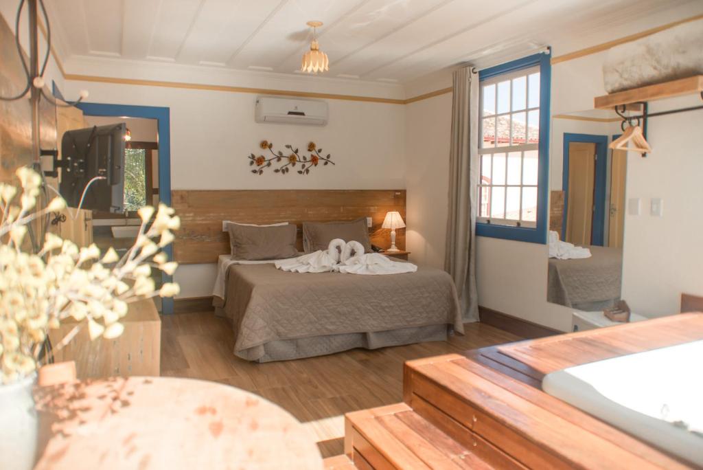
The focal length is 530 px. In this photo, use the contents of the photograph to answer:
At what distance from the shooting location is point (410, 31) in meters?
4.29

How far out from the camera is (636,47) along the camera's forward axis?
3.07 m

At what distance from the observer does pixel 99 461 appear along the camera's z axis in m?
1.01

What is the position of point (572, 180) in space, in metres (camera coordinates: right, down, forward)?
(1.74, -0.43, 4.22)

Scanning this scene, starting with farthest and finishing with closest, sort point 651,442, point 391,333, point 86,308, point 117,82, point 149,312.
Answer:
point 117,82
point 391,333
point 149,312
point 651,442
point 86,308

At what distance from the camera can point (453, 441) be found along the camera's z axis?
195 centimetres

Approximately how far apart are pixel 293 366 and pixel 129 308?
1.78 m

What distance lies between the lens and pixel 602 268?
395 centimetres

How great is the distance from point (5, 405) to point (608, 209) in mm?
3910

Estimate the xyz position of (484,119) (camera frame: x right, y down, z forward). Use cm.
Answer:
(133, -115, 533)

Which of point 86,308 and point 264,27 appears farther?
point 264,27

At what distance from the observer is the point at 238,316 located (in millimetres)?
4320

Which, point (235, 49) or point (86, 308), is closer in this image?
point (86, 308)

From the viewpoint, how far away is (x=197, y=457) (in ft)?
3.41

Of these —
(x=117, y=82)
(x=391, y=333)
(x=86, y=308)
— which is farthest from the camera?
(x=117, y=82)

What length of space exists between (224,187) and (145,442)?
4864mm

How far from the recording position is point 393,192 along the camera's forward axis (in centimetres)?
653

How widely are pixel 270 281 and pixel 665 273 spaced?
9.14 feet

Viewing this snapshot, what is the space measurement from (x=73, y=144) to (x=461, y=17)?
2.82m

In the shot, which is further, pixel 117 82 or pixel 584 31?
pixel 117 82

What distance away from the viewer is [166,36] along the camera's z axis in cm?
448

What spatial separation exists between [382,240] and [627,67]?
12.0 feet

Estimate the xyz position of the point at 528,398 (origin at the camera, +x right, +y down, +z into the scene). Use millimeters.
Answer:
(620, 572, 1873)
